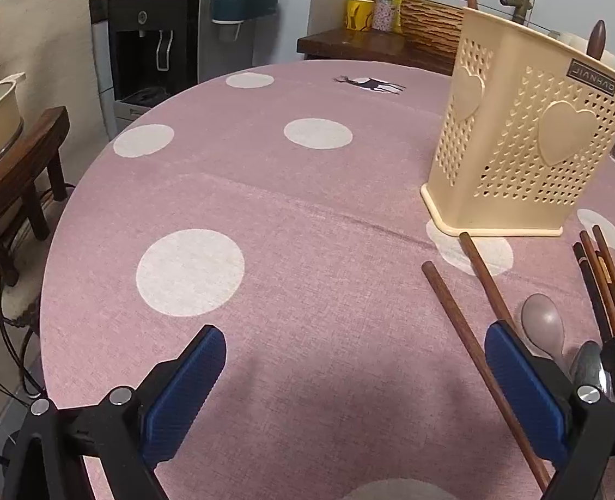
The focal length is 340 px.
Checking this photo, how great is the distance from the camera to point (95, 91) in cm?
72.3

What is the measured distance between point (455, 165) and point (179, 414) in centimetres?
21.1

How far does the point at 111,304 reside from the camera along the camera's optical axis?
0.573 feet

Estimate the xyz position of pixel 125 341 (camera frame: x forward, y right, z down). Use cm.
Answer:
(15.9, -10.1, 5.0)

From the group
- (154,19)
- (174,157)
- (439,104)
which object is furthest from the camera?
(154,19)

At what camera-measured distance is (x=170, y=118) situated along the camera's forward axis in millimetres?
341

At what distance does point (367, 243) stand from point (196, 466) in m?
0.169

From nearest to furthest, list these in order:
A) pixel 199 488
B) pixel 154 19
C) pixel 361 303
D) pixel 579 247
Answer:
pixel 199 488 < pixel 361 303 < pixel 579 247 < pixel 154 19

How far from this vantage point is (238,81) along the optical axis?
1.421 ft

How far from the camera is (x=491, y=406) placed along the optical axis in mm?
139

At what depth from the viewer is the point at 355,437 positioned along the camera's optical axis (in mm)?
133

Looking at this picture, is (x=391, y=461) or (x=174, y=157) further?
(x=174, y=157)

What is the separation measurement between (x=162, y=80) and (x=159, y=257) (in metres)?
0.745

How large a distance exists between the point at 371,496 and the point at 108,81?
3.415 feet

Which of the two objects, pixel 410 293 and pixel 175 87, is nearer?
pixel 410 293

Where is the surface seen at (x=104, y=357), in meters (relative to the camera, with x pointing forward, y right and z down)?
(0.151, -0.112, 0.059)

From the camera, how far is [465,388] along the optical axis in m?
0.148

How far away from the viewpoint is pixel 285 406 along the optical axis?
0.143 meters

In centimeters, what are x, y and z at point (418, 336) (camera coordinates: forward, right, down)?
(17.1, 5.9, 4.8)

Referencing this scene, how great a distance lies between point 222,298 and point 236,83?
359 millimetres

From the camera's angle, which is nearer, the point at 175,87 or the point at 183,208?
the point at 183,208

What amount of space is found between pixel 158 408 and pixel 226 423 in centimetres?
7.5

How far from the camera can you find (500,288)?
0.639 ft
